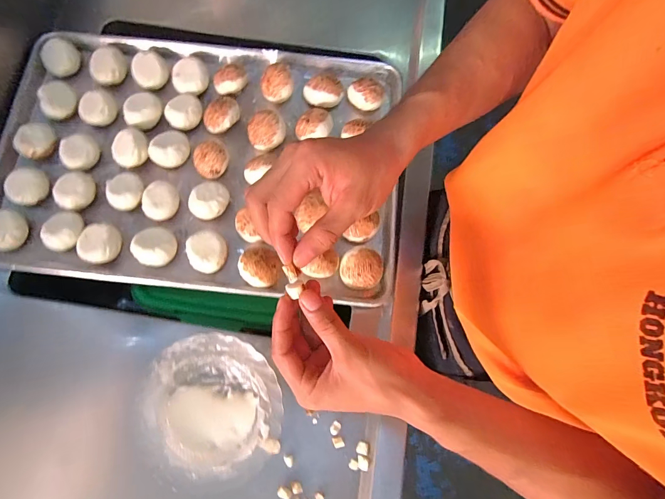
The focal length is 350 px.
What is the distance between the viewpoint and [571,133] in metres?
0.26

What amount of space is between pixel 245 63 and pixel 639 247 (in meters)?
0.60

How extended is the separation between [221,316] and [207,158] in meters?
0.24

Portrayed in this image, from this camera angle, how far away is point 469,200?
0.37 meters

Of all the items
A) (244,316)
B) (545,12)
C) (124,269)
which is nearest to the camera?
(545,12)

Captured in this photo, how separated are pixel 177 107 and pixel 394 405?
540 millimetres

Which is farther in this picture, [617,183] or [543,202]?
[543,202]

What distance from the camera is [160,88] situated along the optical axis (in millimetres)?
585

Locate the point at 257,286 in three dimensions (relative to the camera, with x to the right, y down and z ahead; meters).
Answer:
(-0.105, 0.053, 0.478)

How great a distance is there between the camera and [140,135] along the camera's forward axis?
0.53 metres

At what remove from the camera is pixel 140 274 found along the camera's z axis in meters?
0.47

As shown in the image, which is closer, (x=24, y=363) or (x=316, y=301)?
(x=316, y=301)

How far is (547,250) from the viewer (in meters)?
0.28

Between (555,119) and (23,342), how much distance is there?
814mm

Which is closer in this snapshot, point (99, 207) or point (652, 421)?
point (652, 421)

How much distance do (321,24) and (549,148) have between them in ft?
2.35

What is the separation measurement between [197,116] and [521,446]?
1.900 ft

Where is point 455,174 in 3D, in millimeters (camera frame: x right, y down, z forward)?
(127, -77, 390)

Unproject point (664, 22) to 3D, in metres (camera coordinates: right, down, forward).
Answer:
(0.167, -0.114, 0.204)

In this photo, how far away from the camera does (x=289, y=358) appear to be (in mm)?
270

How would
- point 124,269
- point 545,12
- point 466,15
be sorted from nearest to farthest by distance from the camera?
point 545,12, point 124,269, point 466,15

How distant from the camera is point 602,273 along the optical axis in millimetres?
237

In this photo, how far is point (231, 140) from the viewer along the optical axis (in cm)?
57.6
